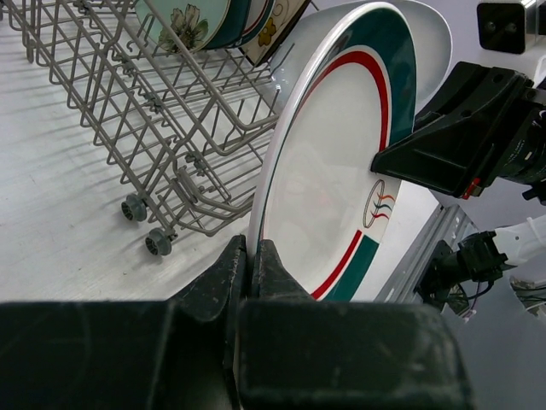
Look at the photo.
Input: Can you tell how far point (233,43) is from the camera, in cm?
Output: Around 53.6 cm
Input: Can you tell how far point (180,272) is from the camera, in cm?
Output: Around 42.3 cm
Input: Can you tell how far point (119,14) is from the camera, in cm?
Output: Around 28.5 cm
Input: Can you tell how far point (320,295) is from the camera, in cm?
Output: Around 23.7 cm
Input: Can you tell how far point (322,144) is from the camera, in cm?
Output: Around 20.5 cm
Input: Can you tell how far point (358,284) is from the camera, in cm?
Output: Around 27.2 cm
